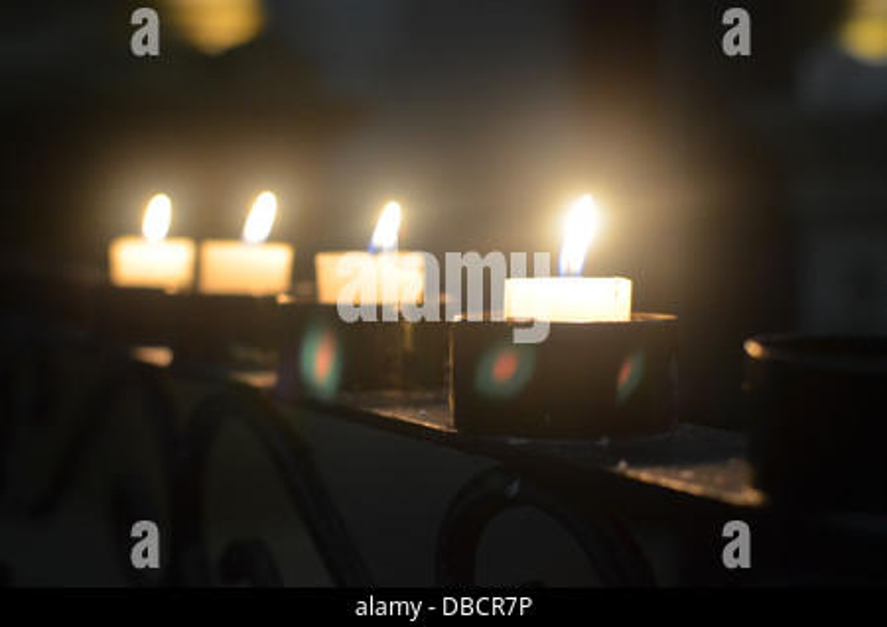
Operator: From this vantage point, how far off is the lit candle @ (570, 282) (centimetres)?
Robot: 46.4 cm
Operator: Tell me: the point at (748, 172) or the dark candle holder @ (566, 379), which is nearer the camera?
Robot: the dark candle holder @ (566, 379)
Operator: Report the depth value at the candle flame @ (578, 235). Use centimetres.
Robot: 48.8 cm
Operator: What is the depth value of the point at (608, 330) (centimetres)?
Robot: 44.8 cm
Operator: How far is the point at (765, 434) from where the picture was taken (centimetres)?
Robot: 39.1 cm
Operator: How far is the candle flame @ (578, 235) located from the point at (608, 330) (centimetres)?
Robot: 5.0 cm
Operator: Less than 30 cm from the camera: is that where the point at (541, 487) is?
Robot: no
